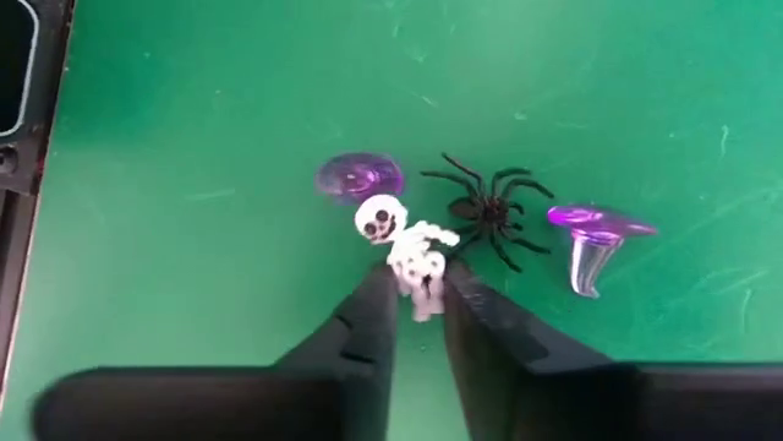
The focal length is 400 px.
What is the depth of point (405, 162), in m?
0.105
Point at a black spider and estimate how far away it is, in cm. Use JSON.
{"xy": [485, 208], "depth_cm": 10.0}
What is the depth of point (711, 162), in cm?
9.2
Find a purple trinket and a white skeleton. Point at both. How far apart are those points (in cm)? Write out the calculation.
Purple trinket: pixel (357, 177), depth ≈ 10.5 cm
White skeleton: pixel (417, 263), depth ≈ 9.6 cm
Gap across the image ≈ 2.7 cm
Depth gap = 10.5 − 9.6 = 0.9 cm
Distance = √(gap across the image² + depth gap²) = √(2.7² + 0.9²) = 2.8 cm
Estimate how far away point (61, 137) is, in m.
0.127
